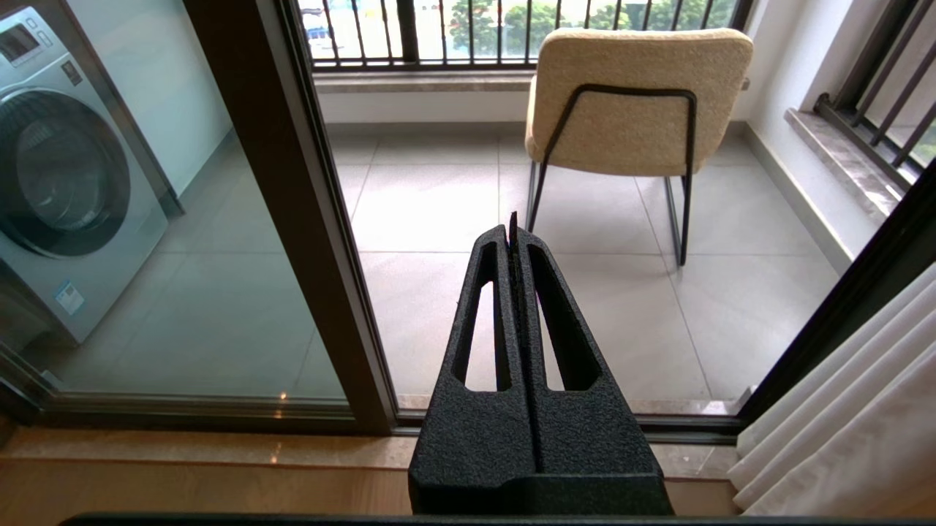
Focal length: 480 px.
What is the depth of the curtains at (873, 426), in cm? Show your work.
True size ≈ 25.1 cm
Endpoints: (820, 366), (923, 482)
Size in pixels = √((923 - 820)² + (482 - 366)²) = 155 px
Distance from the camera = focal length · true size / size in pixels = 480 · 25.1 / 155 = 77.7 cm
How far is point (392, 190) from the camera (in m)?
2.03
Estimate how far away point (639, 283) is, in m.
1.65
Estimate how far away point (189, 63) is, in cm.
56.3
